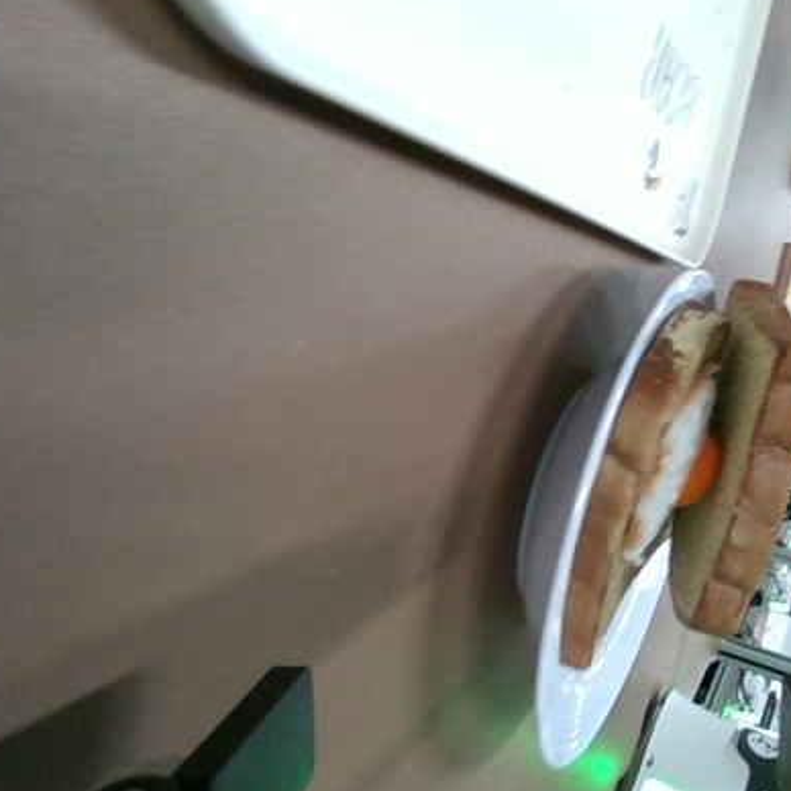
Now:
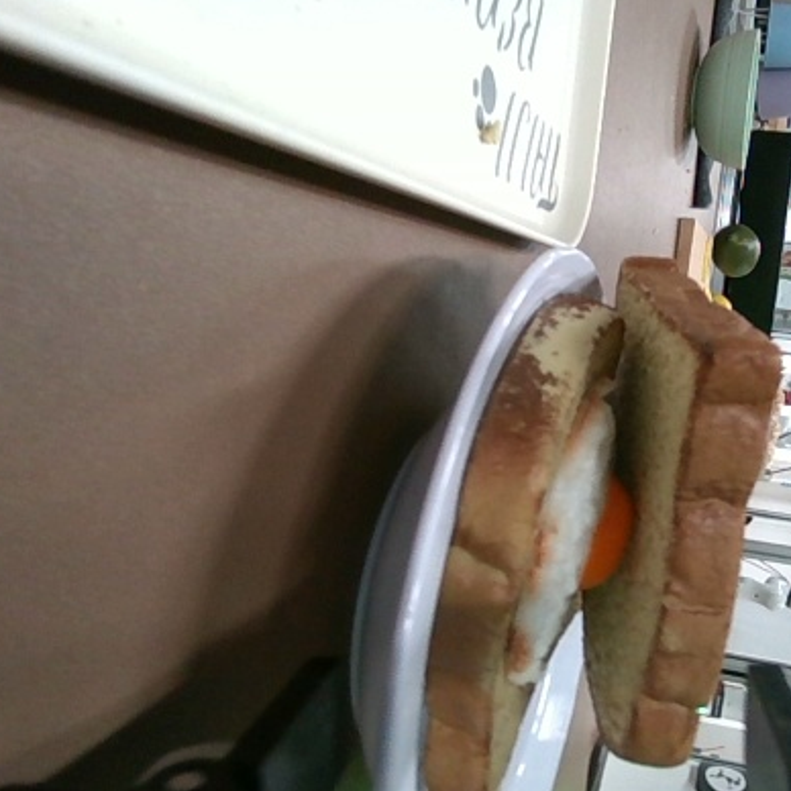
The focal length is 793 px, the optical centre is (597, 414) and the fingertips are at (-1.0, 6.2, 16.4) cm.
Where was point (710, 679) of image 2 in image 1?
[760, 571]
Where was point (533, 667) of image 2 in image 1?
[638, 550]
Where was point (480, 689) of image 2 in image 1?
[606, 552]
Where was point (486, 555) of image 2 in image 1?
[625, 461]
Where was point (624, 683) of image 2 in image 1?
[699, 573]
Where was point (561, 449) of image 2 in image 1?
[681, 400]
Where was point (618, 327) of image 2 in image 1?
[726, 328]
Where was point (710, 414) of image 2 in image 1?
[780, 389]
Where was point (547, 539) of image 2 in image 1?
[664, 458]
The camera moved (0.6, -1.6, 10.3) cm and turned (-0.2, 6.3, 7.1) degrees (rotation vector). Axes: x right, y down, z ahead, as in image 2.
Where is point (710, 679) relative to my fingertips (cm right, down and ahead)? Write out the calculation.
Same point in image 1: (760, 571)
Lens distortion: small
With the camera's turn undone = (760, 571) rotated by (0.2, -6.3, -7.1) degrees = (688, 550)
Disparity in y = 550 - 679 = -129 px
Pixels from centre = 550 - 414 = 136 px
Depth = (focal length * move down - pixels from centre * move ahead) / disparity = (793 * (-1.6) - 136 * 10.3) / (-129) = (-1268.8 - 1400.8) / (-129) = -2669.6 / (-129) = 20.7 cm
Right of the camera = (x - centre x) * depth / focal length = (710 - 597) * 20.7 / 793 = 2.9 cm
Down from the camera = (y - centre y) * depth / focal length = (679 - 414) * 20.7 / 793 = 6.9 cm
Offset = (right, down, depth) - fingertips = (2.9, 6.9, 20.7) - (-1.0, 6.2, 16.4) = (3.9, 0.7, 4.3) cm
Between the fingers? no
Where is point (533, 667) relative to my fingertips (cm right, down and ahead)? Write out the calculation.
Same point in image 1: (638, 550)
Lens distortion: small
With the camera's turn undone = (638, 550) rotated by (0.2, -6.3, -7.1) degrees = (567, 546)
Disparity in y = 546 - 667 = -121 px
Pixels from centre = 546 - 414 = 132 px
Depth = (focal length * move down - pixels from centre * move ahead) / disparity = (793 * (-1.6) - 132 * 10.3) / (-121) = (-1268.8 - 1359.6) / (-121) = -2628.4 / (-121) = 21.7 cm
Right of the camera = (x - centre x) * depth / focal length = (533 - 597) * 21.7 / 793 = -1.8 cm
Down from the camera = (y - centre y) * depth / focal length = (667 - 414) * 21.7 / 793 = 6.9 cm
Offset = (right, down, depth) - fingertips = (-1.8, 6.9, 21.7) - (-1.0, 6.2, 16.4) = (-0.8, 0.7, 5.3) cm
Between the fingers? no
